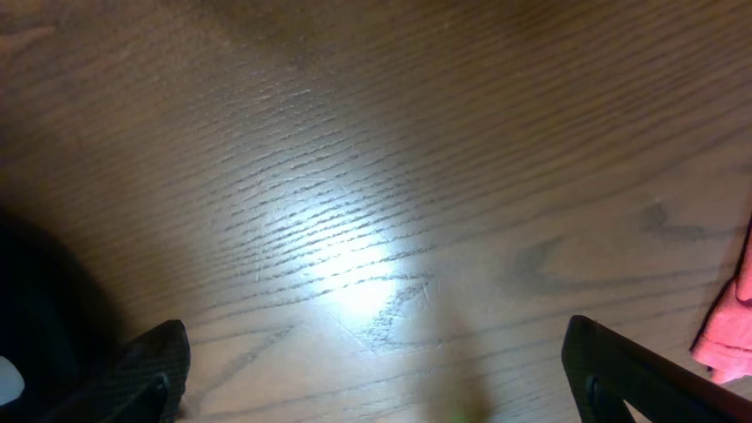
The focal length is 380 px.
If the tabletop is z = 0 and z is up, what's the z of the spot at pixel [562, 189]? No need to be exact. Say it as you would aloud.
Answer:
Zero millimetres.
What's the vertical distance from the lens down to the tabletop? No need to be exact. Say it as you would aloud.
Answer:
One hundred eighty millimetres.
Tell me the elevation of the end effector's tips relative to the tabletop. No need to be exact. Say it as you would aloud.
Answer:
One hundred eight millimetres.
